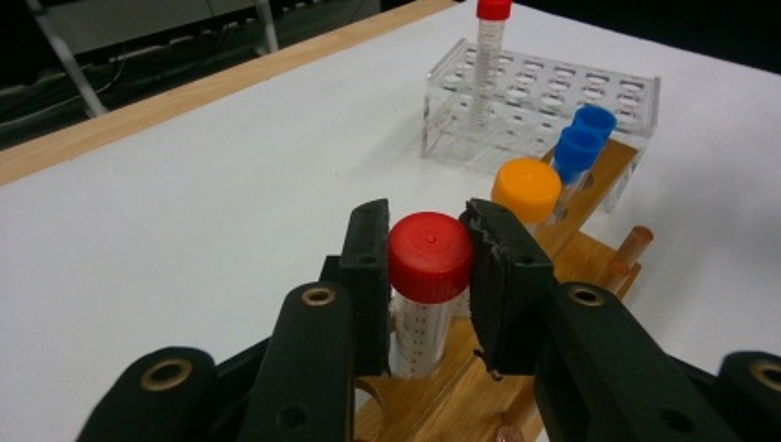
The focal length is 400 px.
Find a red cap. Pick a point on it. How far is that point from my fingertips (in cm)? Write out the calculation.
Where the fingertips would meet: at (424, 248), depth ≈ 11.4 cm
Red cap: at (430, 244), depth ≈ 9.2 cm
Forward = object depth - fingertip depth = 9.2 - 11.4 = -2.2 cm
Right of the fingertips ≈ -0.1 cm
Down from the fingertips ≈ -0.2 cm
Total distance = √(forward² + right² + down²) = √((-2.2)² + (-0.1)² + (-0.2)²) = 2.2 cm
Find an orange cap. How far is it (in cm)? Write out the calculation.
Position in the image: (527, 185)
Opposite edges: (502, 169), (553, 207)
Size in pixels = √((553 - 502)² + (207 - 169)²) = 64 px
Actual size ≈ 2.0 cm
Distance = focal length × actual size / size in pixels = 400 × 2.0 / 64 = 12.5 cm
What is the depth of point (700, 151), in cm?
34.7
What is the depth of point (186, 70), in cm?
180.1
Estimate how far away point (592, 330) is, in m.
0.06
